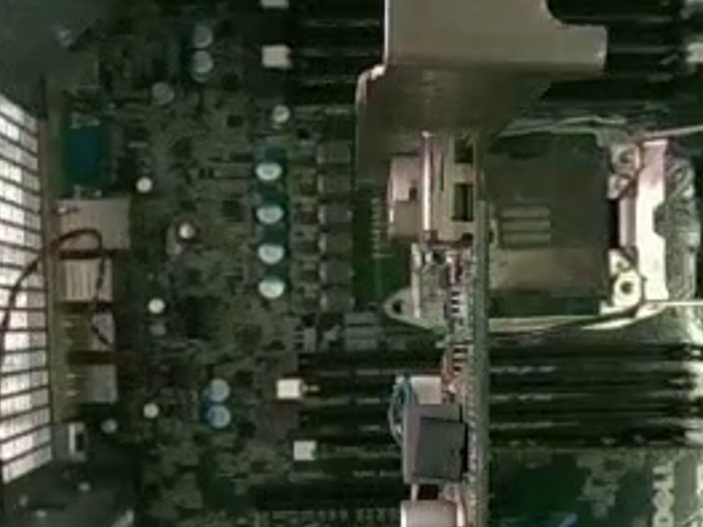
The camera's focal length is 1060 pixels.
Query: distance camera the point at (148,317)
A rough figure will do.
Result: around 38 cm
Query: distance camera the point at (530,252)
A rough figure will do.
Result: around 38 cm
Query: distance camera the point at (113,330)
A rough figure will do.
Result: around 37 cm
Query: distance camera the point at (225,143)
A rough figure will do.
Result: around 38 cm
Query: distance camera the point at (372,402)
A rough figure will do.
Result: around 38 cm
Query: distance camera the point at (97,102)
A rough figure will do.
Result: around 38 cm
